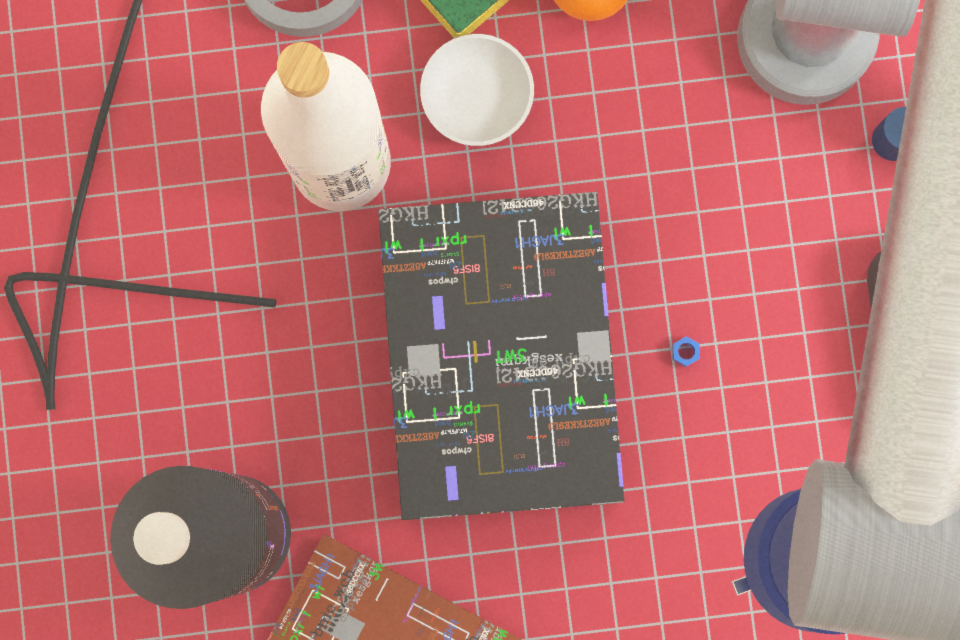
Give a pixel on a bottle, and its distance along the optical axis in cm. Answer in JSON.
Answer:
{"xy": [326, 127], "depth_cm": 120.4}

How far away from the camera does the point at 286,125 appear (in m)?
1.21

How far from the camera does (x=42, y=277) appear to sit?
4.636 ft

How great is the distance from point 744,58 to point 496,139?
0.644 ft

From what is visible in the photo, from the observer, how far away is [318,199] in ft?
4.55

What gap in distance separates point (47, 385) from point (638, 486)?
445 millimetres

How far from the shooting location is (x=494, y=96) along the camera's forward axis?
1.43 meters

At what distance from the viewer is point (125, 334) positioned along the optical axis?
1.42 meters

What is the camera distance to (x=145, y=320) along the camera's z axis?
1.42 meters

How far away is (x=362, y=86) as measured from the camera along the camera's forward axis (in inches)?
48.41

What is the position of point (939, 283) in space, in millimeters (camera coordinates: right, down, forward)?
(202, -16, 833)

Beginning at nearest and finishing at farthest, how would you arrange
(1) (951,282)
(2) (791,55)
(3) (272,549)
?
(1) (951,282) → (3) (272,549) → (2) (791,55)

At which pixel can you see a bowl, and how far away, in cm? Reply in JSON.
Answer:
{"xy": [477, 89], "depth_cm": 142.9}

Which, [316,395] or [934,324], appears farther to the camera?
[316,395]

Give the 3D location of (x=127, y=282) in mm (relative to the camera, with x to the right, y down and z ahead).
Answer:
(-263, -28, 1414)

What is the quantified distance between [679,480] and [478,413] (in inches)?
6.65

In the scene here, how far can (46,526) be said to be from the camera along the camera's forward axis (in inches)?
55.12

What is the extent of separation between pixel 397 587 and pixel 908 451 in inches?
23.95

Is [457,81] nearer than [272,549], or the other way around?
[272,549]
